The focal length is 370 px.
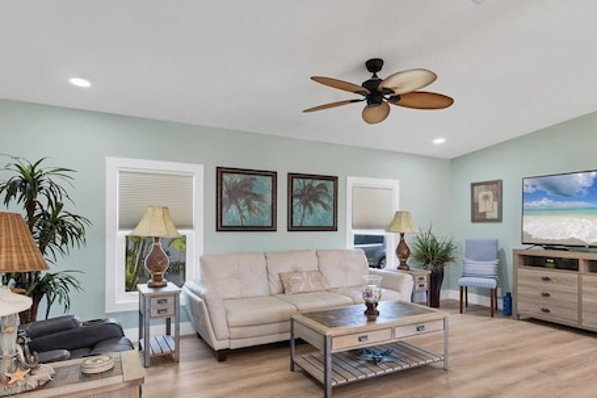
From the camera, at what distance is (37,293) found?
123 inches

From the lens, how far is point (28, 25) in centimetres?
259

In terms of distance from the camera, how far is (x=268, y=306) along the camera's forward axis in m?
3.59

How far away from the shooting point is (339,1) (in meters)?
2.44

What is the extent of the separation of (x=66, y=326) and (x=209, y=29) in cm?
227

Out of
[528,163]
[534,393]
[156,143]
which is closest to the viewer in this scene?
[534,393]

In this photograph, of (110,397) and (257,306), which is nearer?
(110,397)

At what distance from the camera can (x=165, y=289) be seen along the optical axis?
3.54m

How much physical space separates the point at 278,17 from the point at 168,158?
229 centimetres

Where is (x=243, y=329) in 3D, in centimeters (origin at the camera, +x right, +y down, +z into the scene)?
(-51, 122, 341)

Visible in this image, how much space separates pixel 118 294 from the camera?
3994mm

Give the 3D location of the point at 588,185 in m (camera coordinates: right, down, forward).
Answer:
(3.44, -0.15, 4.22)

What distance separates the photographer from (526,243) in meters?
4.85

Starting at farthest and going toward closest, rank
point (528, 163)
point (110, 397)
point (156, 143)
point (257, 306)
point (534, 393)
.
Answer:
point (528, 163) > point (156, 143) > point (257, 306) > point (534, 393) > point (110, 397)

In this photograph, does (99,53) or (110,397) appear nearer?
(110,397)

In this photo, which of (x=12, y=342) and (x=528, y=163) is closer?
(x=12, y=342)

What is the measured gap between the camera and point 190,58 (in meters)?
3.05

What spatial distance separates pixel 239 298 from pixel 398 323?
1.80 metres

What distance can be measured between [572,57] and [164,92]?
3.68 m

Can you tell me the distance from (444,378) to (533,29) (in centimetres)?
282

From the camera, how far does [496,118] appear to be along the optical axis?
4.57m

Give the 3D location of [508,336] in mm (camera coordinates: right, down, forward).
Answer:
(2374, 1558, 3943)

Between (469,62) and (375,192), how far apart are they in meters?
2.61
